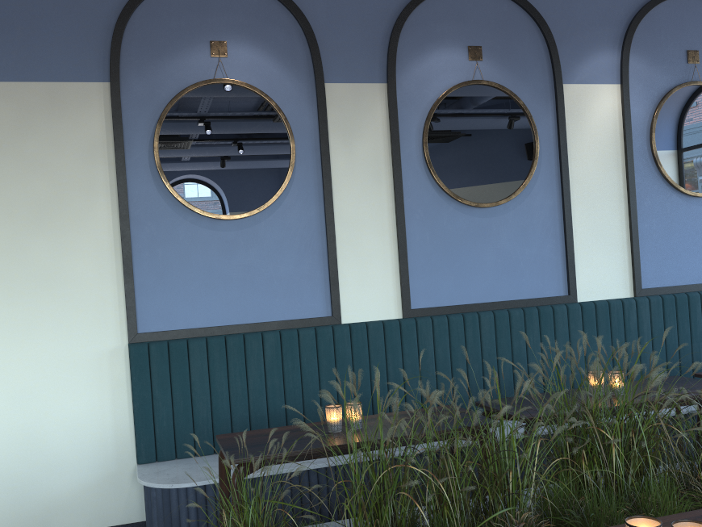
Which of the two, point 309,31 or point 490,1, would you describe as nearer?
point 309,31

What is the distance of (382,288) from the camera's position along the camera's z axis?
463cm

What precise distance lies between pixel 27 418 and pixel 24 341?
433mm

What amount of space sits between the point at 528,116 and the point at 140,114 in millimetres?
2563

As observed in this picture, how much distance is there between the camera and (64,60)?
410 centimetres

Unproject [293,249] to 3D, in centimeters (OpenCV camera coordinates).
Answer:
(-36, -9, 446)

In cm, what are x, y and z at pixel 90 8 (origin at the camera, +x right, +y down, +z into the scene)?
(-151, -148, 415)

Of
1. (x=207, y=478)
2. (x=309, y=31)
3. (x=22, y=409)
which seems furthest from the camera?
(x=309, y=31)

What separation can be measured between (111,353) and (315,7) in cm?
247

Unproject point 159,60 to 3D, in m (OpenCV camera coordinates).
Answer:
(-1.14, -1.20, 4.25)

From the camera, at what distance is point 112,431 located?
4.12 meters

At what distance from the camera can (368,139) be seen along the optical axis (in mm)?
4625

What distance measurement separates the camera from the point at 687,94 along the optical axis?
5.35 m

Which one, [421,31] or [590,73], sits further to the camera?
[590,73]

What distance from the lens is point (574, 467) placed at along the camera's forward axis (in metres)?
2.71

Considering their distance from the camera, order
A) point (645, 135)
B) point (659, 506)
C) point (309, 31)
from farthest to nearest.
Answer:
point (645, 135), point (309, 31), point (659, 506)

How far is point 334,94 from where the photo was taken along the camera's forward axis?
15.0 feet

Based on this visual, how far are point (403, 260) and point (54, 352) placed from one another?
2.19 m

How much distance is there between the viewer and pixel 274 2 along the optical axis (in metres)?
4.47

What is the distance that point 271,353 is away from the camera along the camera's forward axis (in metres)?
4.33

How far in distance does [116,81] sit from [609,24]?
343cm

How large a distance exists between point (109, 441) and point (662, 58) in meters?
4.62

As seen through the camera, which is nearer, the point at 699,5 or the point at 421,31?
the point at 421,31
